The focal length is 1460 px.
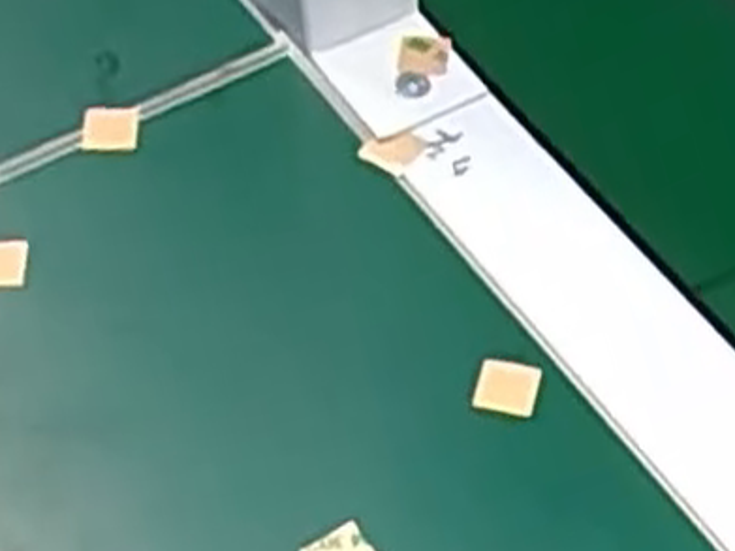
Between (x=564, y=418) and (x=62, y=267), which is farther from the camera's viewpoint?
(x=62, y=267)

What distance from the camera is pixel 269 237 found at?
0.413 m

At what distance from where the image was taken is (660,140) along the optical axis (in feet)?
2.354

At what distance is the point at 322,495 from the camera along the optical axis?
35.9cm

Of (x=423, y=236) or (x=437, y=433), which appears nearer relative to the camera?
(x=437, y=433)

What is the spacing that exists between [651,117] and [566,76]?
5.2cm

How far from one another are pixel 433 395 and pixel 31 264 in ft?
0.397

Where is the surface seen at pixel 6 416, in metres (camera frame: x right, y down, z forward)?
(-0.092, 0.037, 0.384)

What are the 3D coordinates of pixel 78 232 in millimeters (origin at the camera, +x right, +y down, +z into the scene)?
(-81, -12, 423)

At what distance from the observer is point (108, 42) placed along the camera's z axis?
18.27 inches

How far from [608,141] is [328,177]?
12.81 inches

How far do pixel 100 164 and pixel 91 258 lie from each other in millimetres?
35

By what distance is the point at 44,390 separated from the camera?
1.272 feet

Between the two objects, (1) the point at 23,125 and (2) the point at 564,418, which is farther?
(1) the point at 23,125

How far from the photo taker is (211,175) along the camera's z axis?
1.418 ft

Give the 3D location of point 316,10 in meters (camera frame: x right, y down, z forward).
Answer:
(-0.014, -0.079, 0.446)

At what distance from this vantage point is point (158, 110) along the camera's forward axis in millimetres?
447

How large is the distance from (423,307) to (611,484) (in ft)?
0.235

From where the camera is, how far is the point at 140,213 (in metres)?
0.426

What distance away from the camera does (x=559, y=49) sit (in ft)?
2.190

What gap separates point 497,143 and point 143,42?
0.376 ft
